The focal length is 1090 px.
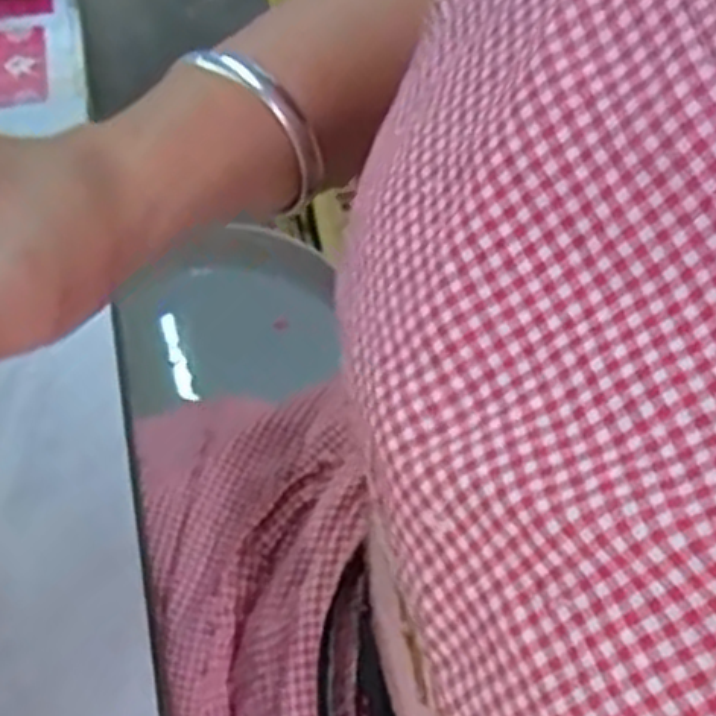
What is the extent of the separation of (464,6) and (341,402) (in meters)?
0.29

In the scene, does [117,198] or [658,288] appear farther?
[117,198]

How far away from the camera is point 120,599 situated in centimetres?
39.7

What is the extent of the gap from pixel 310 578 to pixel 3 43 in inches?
13.91

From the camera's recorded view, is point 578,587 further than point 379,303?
No

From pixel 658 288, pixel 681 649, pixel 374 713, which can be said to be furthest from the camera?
pixel 374 713

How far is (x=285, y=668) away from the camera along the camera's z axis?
16.41 inches

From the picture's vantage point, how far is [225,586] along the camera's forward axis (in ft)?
1.59

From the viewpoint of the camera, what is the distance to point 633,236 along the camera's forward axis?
196 mm

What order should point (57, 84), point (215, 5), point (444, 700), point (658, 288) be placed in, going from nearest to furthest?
point (658, 288), point (444, 700), point (57, 84), point (215, 5)

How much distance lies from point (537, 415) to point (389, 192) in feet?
0.33

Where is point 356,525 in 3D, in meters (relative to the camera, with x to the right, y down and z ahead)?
(-0.001, 0.064, 0.427)

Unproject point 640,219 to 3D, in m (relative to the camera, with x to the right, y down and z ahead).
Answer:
(0.049, -0.024, 0.195)

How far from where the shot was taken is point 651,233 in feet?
0.64

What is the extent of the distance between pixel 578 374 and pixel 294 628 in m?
0.25

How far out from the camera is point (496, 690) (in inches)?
7.99

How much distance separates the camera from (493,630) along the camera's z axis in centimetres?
20.3

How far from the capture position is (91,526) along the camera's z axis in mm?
410

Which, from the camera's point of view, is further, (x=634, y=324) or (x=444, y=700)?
(x=444, y=700)

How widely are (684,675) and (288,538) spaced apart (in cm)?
33.2

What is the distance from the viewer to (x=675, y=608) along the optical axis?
0.17 metres

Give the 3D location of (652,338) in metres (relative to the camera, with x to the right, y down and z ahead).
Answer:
(0.050, -0.004, 0.191)

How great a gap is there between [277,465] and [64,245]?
0.917ft
